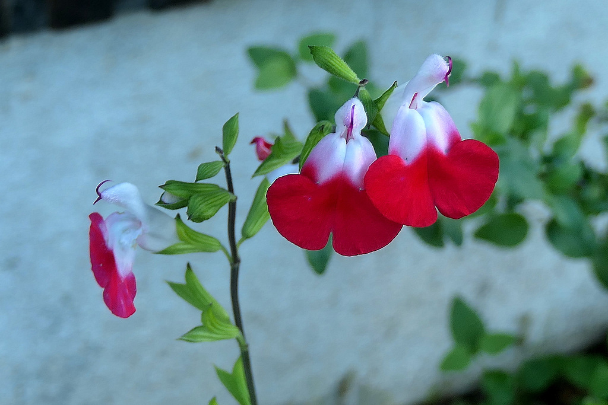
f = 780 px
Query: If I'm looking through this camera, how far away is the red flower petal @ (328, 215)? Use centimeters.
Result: 11.6 centimeters
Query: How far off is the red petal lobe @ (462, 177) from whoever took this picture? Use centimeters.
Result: 11.6 centimeters
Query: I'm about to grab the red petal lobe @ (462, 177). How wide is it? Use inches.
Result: 0.4 inches
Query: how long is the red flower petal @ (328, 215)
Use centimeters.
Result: 2.0 centimeters
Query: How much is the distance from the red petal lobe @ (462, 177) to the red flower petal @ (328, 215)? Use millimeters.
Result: 21 millimeters
